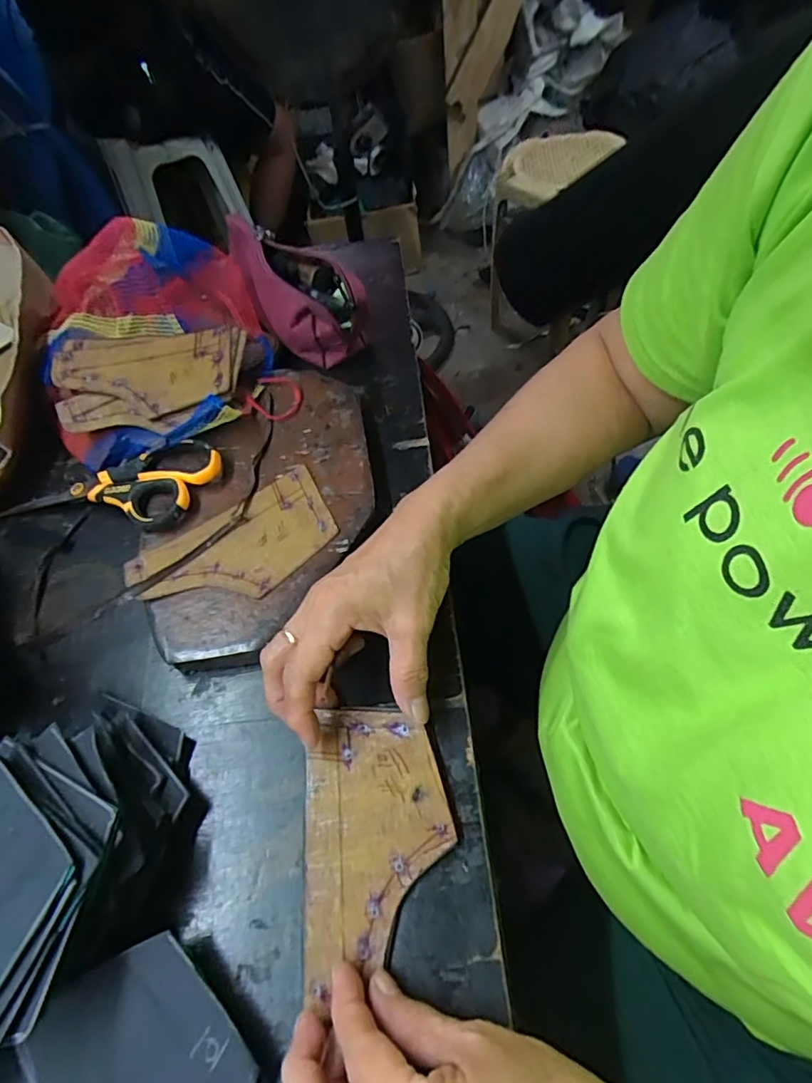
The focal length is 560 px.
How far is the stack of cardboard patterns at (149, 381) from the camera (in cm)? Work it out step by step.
Edges: (50, 375), (243, 360)
Physical size: about 16.3 cm
Size in pixels = sqrt((243 - 50)^2 + (375 - 360)^2) = 194 px
Distance from the camera = focal length * physical size / size in pixels = 560 * 16.3 / 194 = 47.1 cm
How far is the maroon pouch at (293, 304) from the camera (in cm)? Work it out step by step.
Edges: (228, 238), (365, 345)
Physical size: about 17.4 cm
Size in pixels = sqrt((365 - 228)^2 + (345 - 238)^2) = 174 px
Distance from the camera = focal length * physical size / size in pixels = 560 * 17.4 / 174 = 56.0 cm
